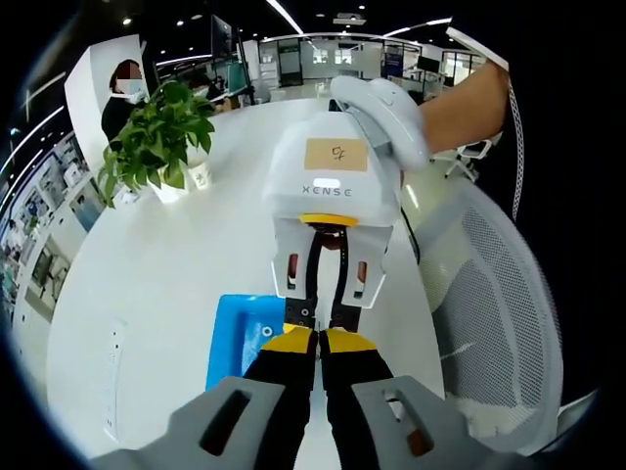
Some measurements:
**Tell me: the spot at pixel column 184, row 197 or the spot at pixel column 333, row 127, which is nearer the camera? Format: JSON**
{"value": "spot at pixel column 333, row 127"}

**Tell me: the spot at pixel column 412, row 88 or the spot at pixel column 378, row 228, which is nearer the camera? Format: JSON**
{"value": "spot at pixel column 378, row 228"}

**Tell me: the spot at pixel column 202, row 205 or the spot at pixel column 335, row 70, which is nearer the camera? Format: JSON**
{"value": "spot at pixel column 202, row 205"}

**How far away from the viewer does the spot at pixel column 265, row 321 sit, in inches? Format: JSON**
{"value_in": 11.2}

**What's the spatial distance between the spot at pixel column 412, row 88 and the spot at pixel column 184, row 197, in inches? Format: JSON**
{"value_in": 207.8}

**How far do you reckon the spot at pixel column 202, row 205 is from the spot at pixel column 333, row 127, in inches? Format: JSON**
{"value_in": 20.1}

